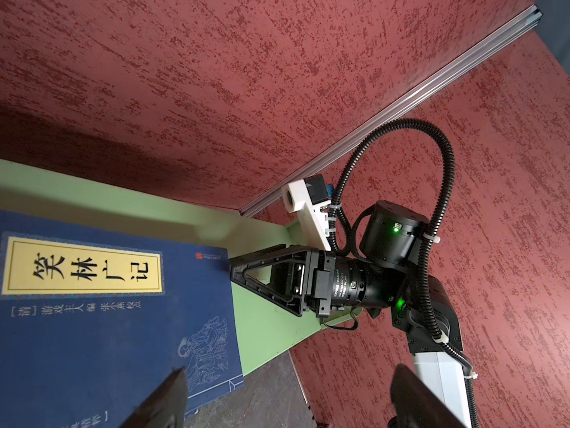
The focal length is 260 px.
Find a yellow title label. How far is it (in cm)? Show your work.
Position in the image: (48, 267)
Edge pixels: (82, 245), (82, 293)
Apparent span = 293 - 245 = 48 px
Physical span ≈ 2.9 cm
Distance = focal length × physical span / apparent span = 260 × 2.9 / 48 = 15.7 cm
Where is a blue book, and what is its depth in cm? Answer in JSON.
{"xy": [79, 311], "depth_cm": 15.7}
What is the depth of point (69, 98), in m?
0.359
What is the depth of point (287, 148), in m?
0.717
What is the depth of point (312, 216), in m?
0.310
